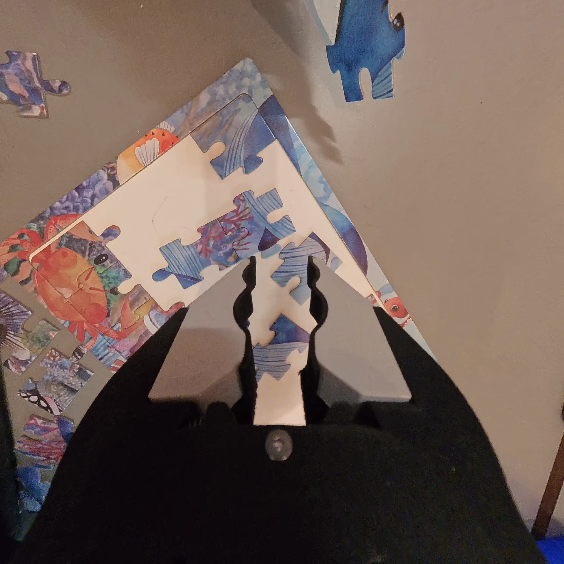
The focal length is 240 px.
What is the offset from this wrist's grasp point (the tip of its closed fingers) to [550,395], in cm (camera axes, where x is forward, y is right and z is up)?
(7.7, 25.9, -12.4)

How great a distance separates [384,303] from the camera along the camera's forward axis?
0.195m

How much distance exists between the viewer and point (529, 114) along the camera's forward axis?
177 millimetres

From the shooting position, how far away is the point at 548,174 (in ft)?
0.615

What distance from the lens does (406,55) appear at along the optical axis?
0.532 ft

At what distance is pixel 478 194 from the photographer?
7.29 inches

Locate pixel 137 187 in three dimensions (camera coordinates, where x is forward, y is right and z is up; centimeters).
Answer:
(16.2, -9.9, 6.5)

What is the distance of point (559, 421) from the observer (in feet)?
0.776

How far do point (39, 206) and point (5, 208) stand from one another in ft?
0.068

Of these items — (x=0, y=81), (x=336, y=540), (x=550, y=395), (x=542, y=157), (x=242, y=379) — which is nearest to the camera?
(x=336, y=540)

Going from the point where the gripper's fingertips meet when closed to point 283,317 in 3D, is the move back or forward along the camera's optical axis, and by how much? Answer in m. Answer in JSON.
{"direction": "forward", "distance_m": 0.037}

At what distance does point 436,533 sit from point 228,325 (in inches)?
2.69

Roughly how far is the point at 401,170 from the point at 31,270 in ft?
0.900

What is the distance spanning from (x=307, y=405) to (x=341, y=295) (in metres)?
0.146

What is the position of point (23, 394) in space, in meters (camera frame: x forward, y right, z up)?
(0.179, -0.195, -0.085)

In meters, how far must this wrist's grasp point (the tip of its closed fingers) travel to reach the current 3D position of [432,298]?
0.137

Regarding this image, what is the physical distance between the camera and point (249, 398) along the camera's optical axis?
0.647 ft

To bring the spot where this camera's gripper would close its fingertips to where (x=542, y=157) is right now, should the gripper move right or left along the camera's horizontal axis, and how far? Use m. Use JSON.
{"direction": "right", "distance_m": 0.203}

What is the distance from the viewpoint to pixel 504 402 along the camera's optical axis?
22.5 cm

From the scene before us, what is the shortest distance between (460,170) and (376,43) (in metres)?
0.116

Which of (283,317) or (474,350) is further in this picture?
(474,350)

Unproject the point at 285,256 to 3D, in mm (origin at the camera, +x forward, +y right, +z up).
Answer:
(179, 3, 19)

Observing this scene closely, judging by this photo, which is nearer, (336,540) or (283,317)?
(336,540)

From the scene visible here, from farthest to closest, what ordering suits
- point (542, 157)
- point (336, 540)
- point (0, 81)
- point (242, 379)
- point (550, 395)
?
point (550, 395), point (542, 157), point (0, 81), point (242, 379), point (336, 540)

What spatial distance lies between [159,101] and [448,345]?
0.950 feet

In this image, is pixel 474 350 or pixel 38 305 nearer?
pixel 38 305

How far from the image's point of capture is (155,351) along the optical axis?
0.074 meters
